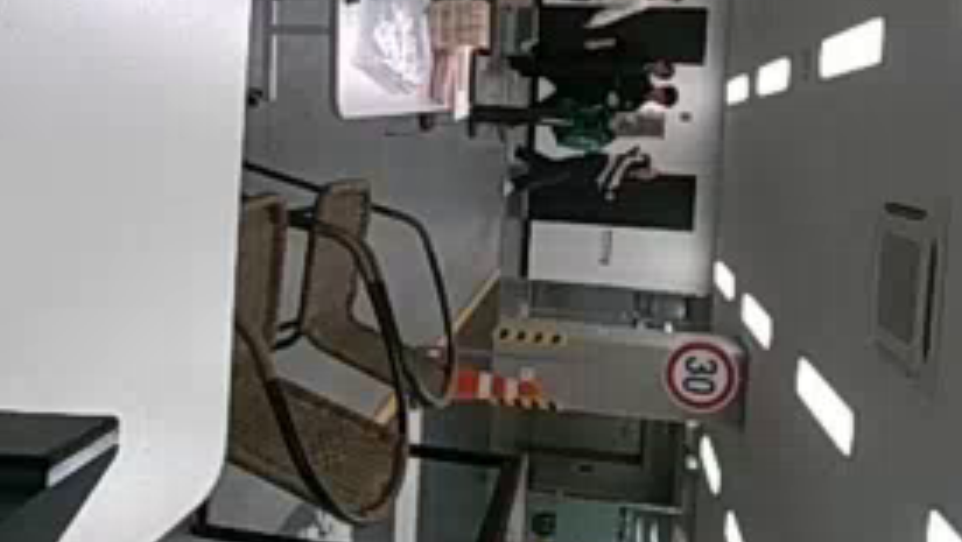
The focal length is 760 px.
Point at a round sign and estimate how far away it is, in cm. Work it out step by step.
Position in the image: (701, 372)
Opposite edges: (666, 377), (739, 377)
Size in the image = 739 - 666 = 73 px
Actual size ≈ 44.5 cm
Distance = focal length · actual size / size in the image = 760 · 44.5 / 73 = 463.3 cm
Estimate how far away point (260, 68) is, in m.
2.454
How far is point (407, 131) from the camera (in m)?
4.513
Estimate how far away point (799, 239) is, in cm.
595.4
